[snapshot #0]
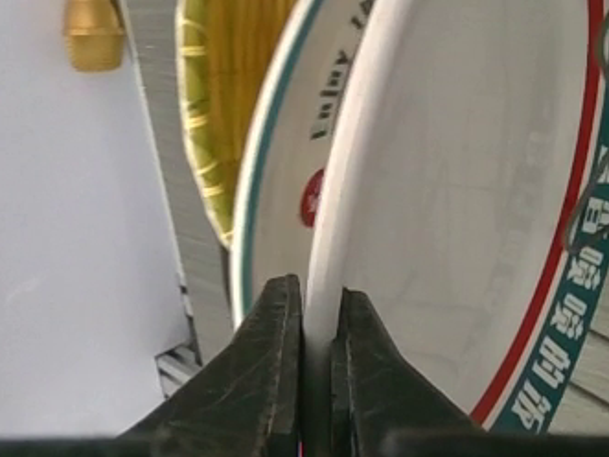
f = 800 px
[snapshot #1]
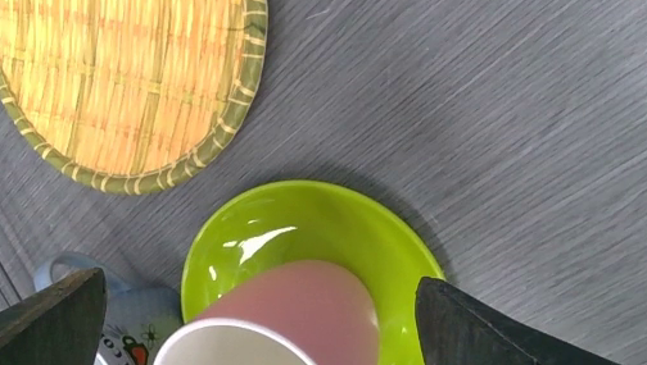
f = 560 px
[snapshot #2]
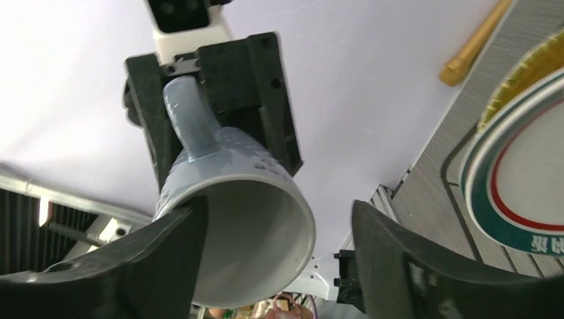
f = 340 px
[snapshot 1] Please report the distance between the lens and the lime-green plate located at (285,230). About 291 millimetres.
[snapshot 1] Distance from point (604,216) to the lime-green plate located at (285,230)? ~147 millimetres
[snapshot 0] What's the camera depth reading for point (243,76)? Roughly 231 millimetres.
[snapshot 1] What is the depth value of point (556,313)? Close to 267 millimetres.
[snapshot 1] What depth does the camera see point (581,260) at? Maybe 260 millimetres.
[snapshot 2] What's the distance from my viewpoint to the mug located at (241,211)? 180 millimetres.
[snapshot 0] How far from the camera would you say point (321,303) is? Roughly 120 millimetres.
